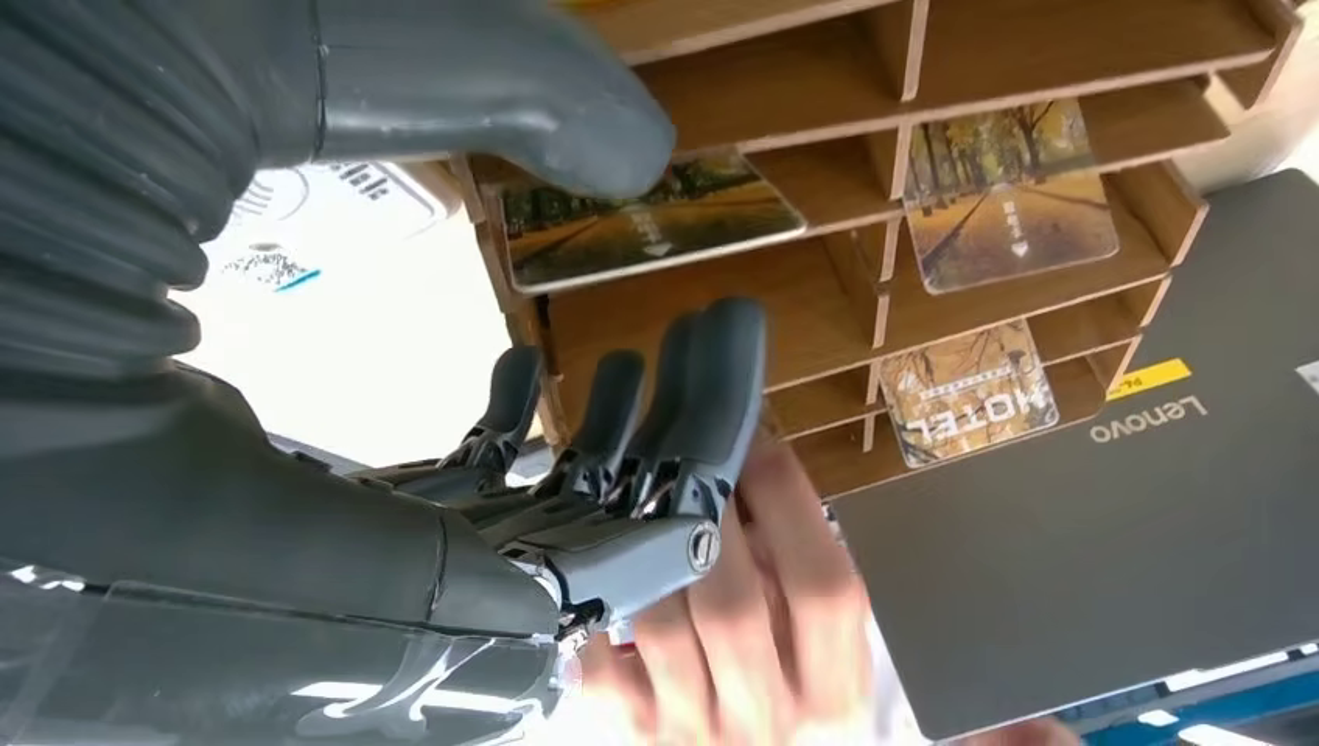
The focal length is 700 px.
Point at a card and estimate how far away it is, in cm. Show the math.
Pixel: (968, 395)
Opposite edges: (889, 416), (1045, 371)
Apparent span = sqrt((1045 - 889)^2 + (416 - 371)^2) = 162 px
Physical span ≈ 5.7 cm
Depth = focal length * physical span / apparent span = 700 * 5.7 / 162 = 24.6 cm
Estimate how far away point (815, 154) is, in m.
0.188
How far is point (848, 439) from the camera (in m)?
0.297
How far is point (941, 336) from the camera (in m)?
0.220
